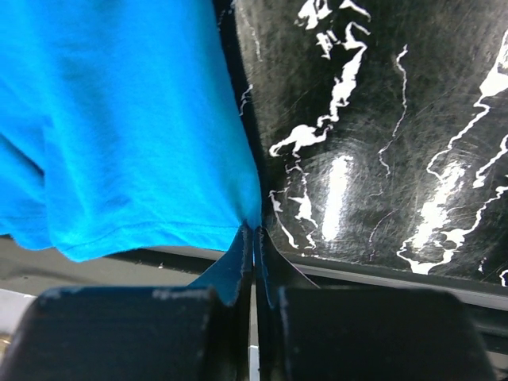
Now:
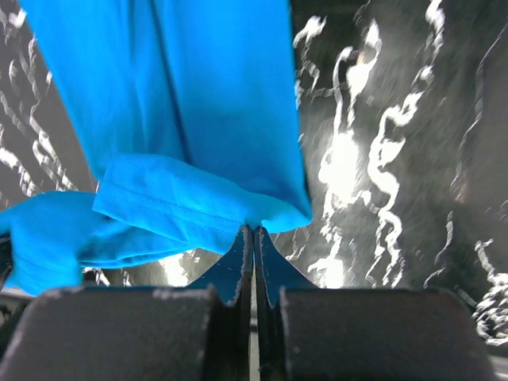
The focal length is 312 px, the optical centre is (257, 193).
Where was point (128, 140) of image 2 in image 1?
out of view
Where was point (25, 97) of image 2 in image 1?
out of view
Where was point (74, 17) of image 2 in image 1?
out of view
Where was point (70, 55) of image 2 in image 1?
out of view
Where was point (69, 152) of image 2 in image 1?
out of view
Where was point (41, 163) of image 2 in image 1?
out of view
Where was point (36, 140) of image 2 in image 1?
out of view
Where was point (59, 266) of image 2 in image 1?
out of view
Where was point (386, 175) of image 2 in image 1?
out of view
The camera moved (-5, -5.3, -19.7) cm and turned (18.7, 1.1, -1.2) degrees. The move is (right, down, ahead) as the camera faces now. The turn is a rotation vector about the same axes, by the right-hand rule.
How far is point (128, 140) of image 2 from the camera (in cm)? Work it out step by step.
In image 1: out of view, so can't triangulate
Depth ≈ 26.6 cm
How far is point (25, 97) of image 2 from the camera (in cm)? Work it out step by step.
In image 1: out of view, so can't triangulate
Depth ≈ 29.4 cm
